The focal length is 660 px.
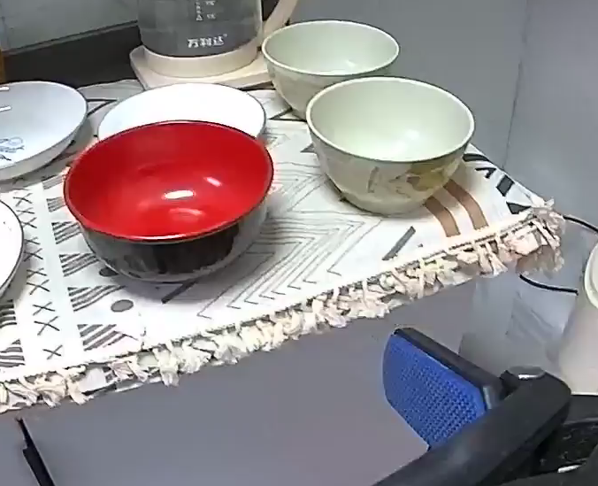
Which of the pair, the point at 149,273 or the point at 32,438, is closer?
the point at 149,273

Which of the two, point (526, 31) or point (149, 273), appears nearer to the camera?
point (149, 273)

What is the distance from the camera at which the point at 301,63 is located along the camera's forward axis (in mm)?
745

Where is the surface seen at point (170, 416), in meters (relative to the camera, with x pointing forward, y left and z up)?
(0.563, 0.109, -0.155)

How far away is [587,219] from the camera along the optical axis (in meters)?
1.243

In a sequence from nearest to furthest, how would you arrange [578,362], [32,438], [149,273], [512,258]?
[149,273], [32,438], [512,258], [578,362]

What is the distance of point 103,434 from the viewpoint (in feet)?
1.804

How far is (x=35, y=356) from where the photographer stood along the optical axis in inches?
17.74

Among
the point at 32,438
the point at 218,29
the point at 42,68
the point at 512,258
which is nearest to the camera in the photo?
the point at 32,438

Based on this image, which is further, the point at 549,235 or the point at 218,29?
the point at 218,29

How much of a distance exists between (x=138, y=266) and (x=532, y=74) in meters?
1.059

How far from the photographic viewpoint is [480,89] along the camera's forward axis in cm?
126.6

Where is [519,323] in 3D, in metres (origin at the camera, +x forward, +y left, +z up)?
(1.161, -0.410, -0.152)

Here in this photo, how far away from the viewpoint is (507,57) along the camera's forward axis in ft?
4.106

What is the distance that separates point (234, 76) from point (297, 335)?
35.8cm

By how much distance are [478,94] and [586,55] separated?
24.4 centimetres

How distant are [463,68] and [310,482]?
835mm

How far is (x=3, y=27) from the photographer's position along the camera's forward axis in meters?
0.764

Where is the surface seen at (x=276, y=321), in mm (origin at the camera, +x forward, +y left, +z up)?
(512, 17, -61)

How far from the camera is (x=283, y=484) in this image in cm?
68.6

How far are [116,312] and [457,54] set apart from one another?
915mm

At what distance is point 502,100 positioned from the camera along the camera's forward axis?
51.70 inches

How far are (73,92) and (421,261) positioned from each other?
42.5 cm
